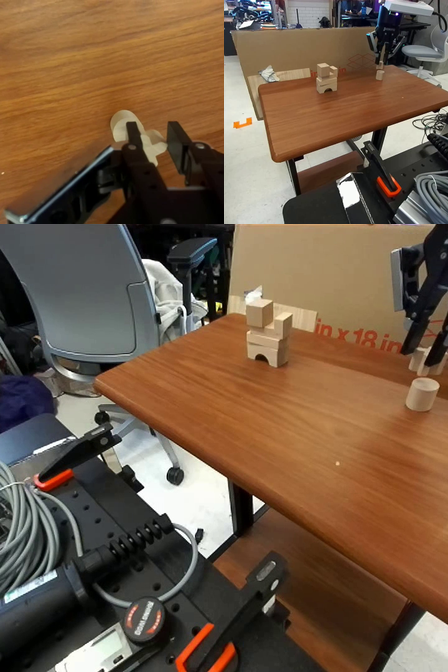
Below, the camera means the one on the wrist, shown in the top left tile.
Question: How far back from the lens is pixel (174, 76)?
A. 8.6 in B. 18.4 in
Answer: A.

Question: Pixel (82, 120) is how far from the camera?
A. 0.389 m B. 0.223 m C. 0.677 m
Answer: B.

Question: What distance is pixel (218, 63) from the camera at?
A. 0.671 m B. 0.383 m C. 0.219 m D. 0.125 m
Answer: C.

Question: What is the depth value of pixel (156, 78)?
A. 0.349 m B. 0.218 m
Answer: B.

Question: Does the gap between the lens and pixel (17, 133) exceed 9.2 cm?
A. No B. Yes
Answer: B.

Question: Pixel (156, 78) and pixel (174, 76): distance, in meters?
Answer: 0.018 m

